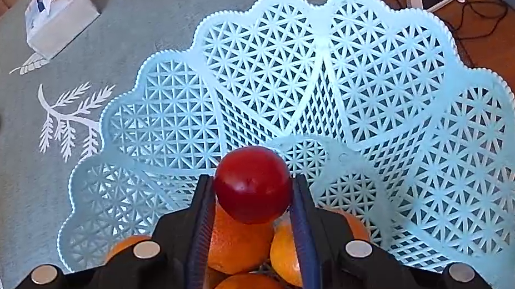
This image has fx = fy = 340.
the on-screen vertical direction for getting the red fruit at (254, 188) to the light blue lattice basket at (408, 138) is up
Carrying the red fruit at (254, 188) to the light blue lattice basket at (408, 138) means a horizontal move to the right in the frame.
